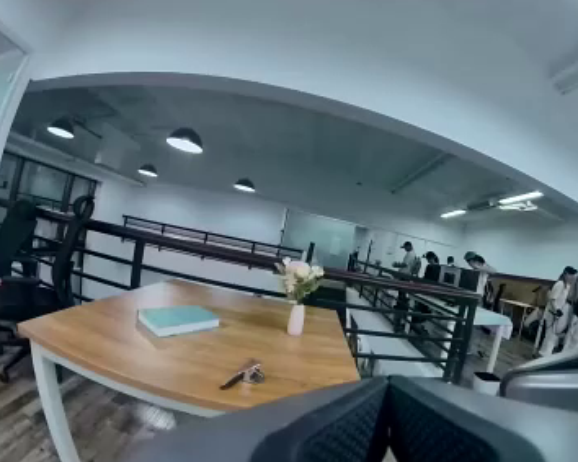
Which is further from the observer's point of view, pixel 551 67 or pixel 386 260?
pixel 386 260

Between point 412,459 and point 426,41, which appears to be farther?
point 426,41

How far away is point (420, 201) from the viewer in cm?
546.6

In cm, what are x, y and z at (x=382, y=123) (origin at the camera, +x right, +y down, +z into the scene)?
(64.0, -81.7, 166.7)

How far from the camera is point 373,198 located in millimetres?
5774

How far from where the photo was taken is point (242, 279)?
6.41 m

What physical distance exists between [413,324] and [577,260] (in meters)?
3.65

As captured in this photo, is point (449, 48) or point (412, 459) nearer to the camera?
point (412, 459)

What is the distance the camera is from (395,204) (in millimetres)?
5674

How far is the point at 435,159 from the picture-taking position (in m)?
3.99

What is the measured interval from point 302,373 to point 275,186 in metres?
5.68

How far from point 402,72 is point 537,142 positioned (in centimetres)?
145.6

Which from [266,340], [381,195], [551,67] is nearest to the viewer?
[266,340]

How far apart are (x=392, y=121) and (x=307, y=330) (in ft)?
4.95

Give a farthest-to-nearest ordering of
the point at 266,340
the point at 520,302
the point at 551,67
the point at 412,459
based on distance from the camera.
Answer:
the point at 520,302 → the point at 551,67 → the point at 266,340 → the point at 412,459

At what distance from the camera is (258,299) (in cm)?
137.3

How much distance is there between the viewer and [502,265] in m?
4.11

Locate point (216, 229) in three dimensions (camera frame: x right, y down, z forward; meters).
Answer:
(-1.826, -0.050, 6.525)

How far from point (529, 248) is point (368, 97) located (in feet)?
16.35

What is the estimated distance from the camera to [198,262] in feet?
21.64

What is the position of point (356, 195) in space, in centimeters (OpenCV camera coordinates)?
(159.1, -89.6, 583.8)

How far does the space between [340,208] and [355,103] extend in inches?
172.00

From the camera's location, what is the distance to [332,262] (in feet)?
20.06
